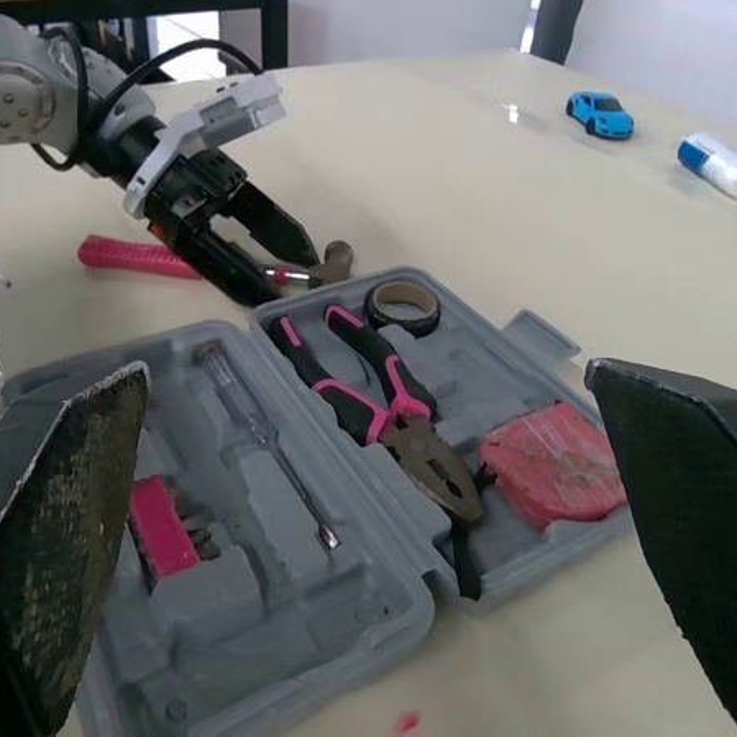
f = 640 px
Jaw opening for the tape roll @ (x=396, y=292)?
4.2 cm
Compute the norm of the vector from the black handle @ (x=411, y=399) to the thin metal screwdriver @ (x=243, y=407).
7.9 cm
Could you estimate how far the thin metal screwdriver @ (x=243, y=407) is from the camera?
30.3 cm
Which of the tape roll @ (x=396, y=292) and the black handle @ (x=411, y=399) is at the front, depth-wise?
The black handle
